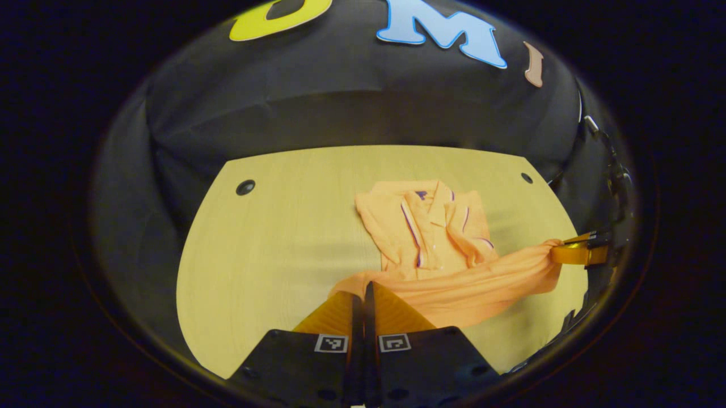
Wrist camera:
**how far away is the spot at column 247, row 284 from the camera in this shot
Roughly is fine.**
About 25cm.

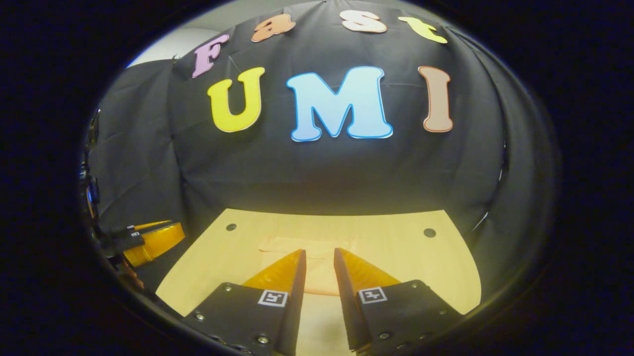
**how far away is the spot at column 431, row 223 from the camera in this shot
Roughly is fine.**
About 53cm.

